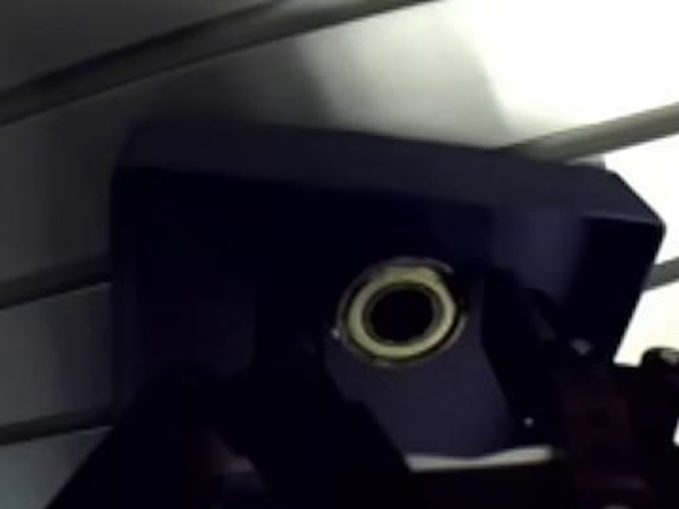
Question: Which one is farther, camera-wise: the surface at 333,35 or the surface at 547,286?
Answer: The surface at 547,286

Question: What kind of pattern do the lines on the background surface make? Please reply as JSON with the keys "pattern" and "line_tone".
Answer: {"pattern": "roughly parallel stripes running diagonally", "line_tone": "darker than the surface around them"}

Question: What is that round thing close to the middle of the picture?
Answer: It is a pale, yellowish metallic-looking ring with a dark opening in its center, possibly a bearing or bushing.

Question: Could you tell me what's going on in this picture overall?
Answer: A dark blue, box-like block sits against a pale surface crossed by diagonal lines, with a pale metallic ring around a dark hole near its middle. Dark, shadowy parts that look like a gripper reach in from the bottom. The light is uneven, very bright at the upper right and dim on the left.

